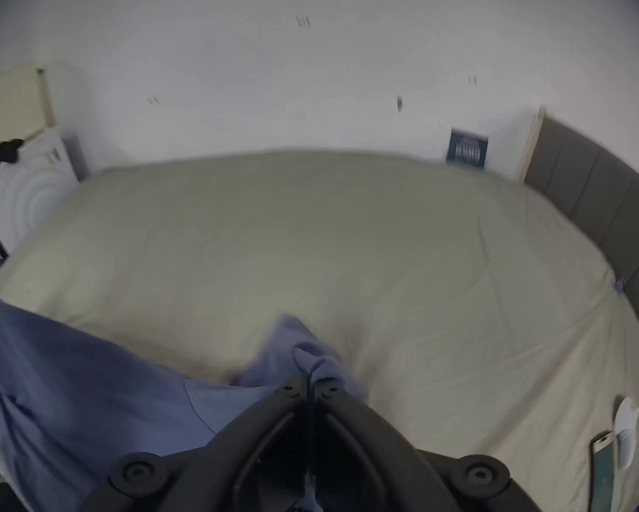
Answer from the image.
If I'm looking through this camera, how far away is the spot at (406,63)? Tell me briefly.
Somewhere near 64.1 centimeters.

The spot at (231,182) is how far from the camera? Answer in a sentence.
The camera is 60.8 centimeters from the spot at (231,182).

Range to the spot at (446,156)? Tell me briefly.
84.9 centimeters or so.

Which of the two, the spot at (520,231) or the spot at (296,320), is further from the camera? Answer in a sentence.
That's the spot at (520,231).

